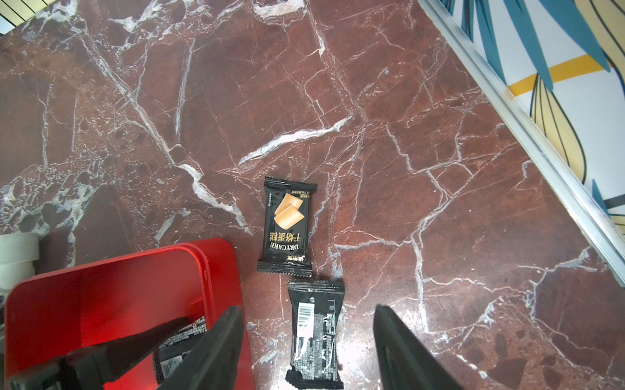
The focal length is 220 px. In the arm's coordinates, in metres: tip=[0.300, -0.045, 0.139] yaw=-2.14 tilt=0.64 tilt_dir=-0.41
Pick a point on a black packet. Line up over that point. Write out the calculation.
Black packet: at (285, 259)
Spot straight below the gripper: (323, 268)
Offset right in the picture ≈ -0.036 m
Offset up in the picture ≈ 0.009 m
Picture right, in the arm's axes = (cos(yaw), sin(yaw)) = (cos(-2.14), sin(-2.14)) = (-0.539, -0.842)
Picture up, in the arm's axes = (-sin(yaw), cos(yaw)) = (0.842, -0.539)
Move = offset right · picture right + offset up · picture up = -0.036 · (-0.539, -0.842) + 0.009 · (0.842, -0.539) = (0.027, 0.025) m
Goal = tip + move = (0.300, -0.045) + (0.027, 0.025) = (0.327, -0.020) m
Distance to move = √(0.027² + 0.025²) = 0.037 m
Already lined up (within 0.02 m)? 0.037 ≥ 0.02, so no
